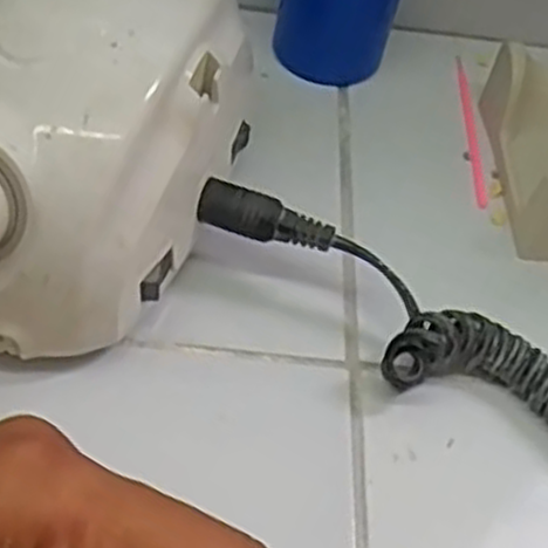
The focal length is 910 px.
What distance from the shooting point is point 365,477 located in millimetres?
282

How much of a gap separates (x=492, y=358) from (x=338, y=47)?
156 mm

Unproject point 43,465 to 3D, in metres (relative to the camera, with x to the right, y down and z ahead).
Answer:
(-0.047, 0.039, 0.182)

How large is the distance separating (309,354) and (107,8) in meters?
0.130

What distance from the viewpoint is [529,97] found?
0.382 meters

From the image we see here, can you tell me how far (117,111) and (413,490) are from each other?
14.6cm

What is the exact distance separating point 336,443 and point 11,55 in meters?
0.155

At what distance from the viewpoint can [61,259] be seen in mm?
261

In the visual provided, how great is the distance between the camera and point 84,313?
0.272 m

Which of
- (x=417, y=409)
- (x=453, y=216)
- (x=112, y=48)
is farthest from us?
(x=453, y=216)

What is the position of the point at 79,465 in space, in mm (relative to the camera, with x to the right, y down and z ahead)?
(-40, 39, 185)

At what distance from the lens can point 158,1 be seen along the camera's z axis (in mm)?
285

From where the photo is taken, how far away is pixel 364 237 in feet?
1.139

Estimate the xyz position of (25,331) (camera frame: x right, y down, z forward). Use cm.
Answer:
(-7.5, 1.8, 27.0)

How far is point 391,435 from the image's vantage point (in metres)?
0.294

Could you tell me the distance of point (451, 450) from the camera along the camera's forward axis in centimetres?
29.4

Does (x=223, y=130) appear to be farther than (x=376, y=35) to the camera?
No

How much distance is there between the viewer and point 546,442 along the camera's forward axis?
301 millimetres

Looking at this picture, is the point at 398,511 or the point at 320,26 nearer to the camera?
the point at 398,511

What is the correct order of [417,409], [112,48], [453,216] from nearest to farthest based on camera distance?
[112,48], [417,409], [453,216]

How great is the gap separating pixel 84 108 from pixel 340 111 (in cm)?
15.5

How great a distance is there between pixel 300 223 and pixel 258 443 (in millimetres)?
74
